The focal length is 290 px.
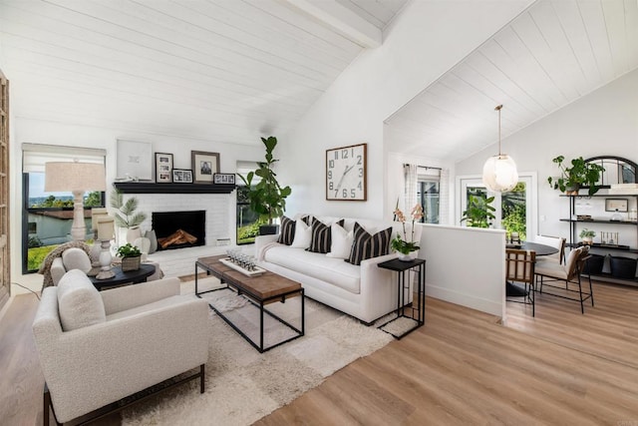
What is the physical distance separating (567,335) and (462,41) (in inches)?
125

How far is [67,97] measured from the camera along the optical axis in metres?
3.62

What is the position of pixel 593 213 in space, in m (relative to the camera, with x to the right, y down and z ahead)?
(4.64, 0.00, 4.96)

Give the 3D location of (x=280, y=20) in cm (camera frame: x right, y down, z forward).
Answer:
(-44, -222, 339)

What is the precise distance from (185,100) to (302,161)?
2.15 m

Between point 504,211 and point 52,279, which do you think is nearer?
point 52,279

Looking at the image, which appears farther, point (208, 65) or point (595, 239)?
point (595, 239)

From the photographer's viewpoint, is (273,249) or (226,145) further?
(226,145)

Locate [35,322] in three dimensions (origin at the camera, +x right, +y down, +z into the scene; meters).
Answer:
(-1.37, 0.53, 1.42)

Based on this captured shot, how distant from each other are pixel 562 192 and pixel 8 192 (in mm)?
7456

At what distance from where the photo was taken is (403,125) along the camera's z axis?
4195 millimetres

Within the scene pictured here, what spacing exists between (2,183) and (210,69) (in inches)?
96.5

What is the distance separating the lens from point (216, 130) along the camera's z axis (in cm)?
514

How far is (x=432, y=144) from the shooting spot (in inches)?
198

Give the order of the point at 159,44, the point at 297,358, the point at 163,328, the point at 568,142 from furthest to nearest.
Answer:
the point at 568,142
the point at 159,44
the point at 297,358
the point at 163,328

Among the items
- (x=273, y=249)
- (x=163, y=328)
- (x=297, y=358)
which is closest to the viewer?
(x=163, y=328)

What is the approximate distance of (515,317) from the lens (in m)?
3.24

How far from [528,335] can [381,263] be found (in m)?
1.53

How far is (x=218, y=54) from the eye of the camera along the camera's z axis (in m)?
3.59

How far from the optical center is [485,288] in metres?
3.29

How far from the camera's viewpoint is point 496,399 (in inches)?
75.7

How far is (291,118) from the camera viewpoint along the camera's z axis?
5.36 metres

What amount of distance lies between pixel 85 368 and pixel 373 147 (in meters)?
3.78
